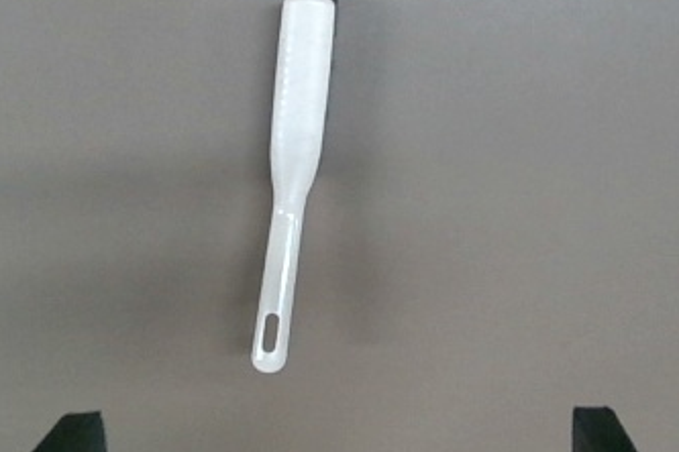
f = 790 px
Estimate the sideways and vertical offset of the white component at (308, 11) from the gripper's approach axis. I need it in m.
Left 0.046 metres and up 0.102 metres.
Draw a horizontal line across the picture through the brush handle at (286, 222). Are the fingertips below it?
Yes.
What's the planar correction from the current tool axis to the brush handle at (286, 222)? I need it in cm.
Left 6.4 centimetres and down 5.4 centimetres.
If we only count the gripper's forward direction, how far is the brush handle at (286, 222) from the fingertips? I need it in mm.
421 millimetres.
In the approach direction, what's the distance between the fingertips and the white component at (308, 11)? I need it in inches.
16.7 inches.
